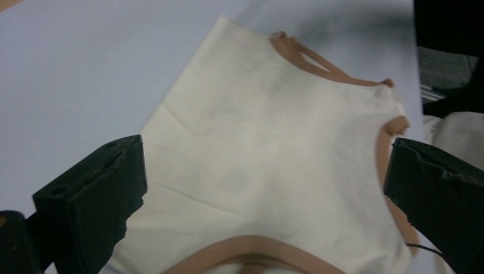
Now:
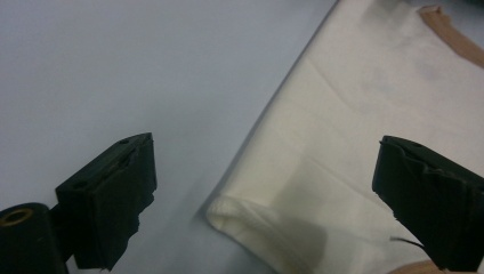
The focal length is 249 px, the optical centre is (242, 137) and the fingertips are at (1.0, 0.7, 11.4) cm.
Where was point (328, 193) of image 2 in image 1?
[165, 205]
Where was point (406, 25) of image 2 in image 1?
[258, 52]
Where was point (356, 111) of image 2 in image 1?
[199, 135]
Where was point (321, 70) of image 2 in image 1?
[171, 109]
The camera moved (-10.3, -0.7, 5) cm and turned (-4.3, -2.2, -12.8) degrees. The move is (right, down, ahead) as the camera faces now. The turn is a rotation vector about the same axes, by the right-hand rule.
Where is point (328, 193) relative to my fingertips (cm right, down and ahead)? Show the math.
Same point in image 1: (165, 205)
Lens distortion: small
With the camera's turn undone = (165, 205) rotated by (4.3, 2.2, 12.8) degrees = (166, 168)
Parallax in x = 166 - 328 = -162 px
Pixels from centre = 166 - 242 = -76 px
Depth = (focal length * move right - pixels from centre * move ahead) / parallax = (249 * (-10.3) - (-76) * 5) / (-162) = (-2564.7 - (-380)) / (-162) = -2184.7 / (-162) = 13.5 cm
Right of the camera = (x - centre x) * depth / focal length = (328 - 242) * 13.5 / 249 = 4.7 cm
Down from the camera = (y - centre y) * depth / focal length = (193 - 137) * 13.5 / 249 = 3.0 cm
From the fingertips = (right, down, depth) - fingertips = (4.7, 3.0, 13.5) - (1.0, 0.7, 11.4) = (3.7, 2.3, 2.1) cm
Would the fingertips close on that exact spot? no
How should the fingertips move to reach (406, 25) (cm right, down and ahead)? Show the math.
Same point in image 1: (258, 52)
Lens distortion: small
With the camera's turn undone = (258, 52) rotated by (4.3, 2.2, 12.8) degrees = (289, 37)
Parallax in x = 289 - 406 = -117 px
Pixels from centre = 289 - 242 = 47 px
Depth = (focal length * move right - pixels from centre * move ahead) / parallax = (249 * (-10.3) - 47 * 5) / (-117) = (-2564.7 - 235) / (-117) = -2799.7 / (-117) = 23.9 cm
Right of the camera ~ 16.0 cm
Down from the camera ~ -10.9 cm
From the fingertips = (right, down, depth) - fingertips = (16.0, -10.9, 23.9) - (1.0, 0.7, 11.4) = (15.0, -11.6, 12.5) cm
Would the fingertips close on that exact spot? no
